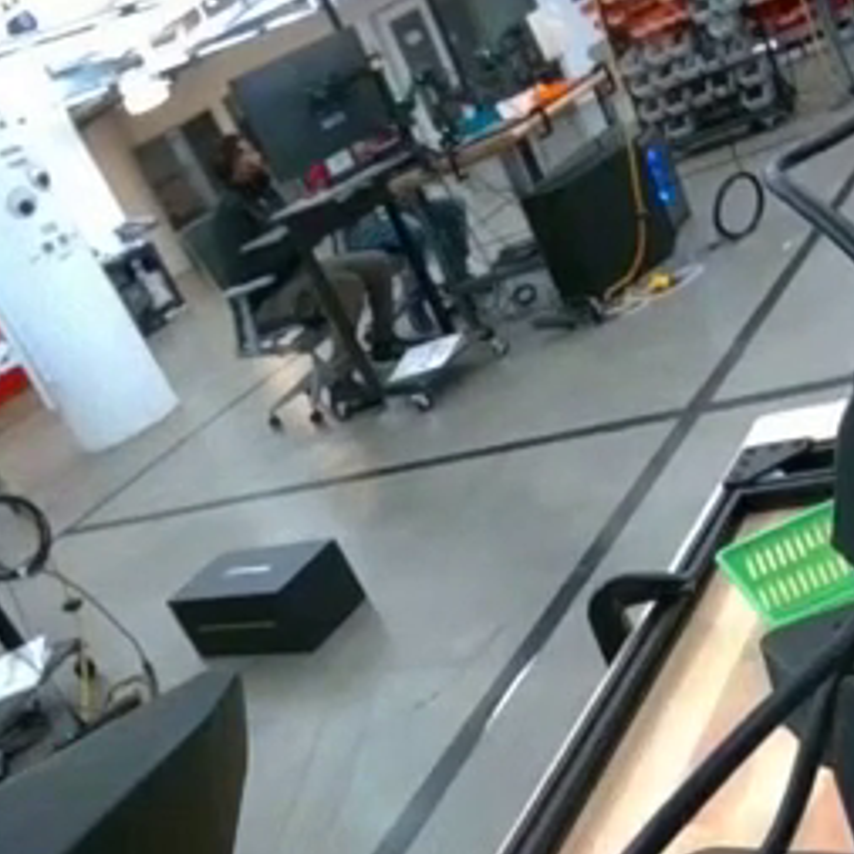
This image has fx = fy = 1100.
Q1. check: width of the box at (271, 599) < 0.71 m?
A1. Yes

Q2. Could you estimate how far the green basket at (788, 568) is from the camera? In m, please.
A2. 0.70 m

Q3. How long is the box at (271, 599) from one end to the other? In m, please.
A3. 0.56 m

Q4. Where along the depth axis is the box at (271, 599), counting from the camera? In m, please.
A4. 2.94 m

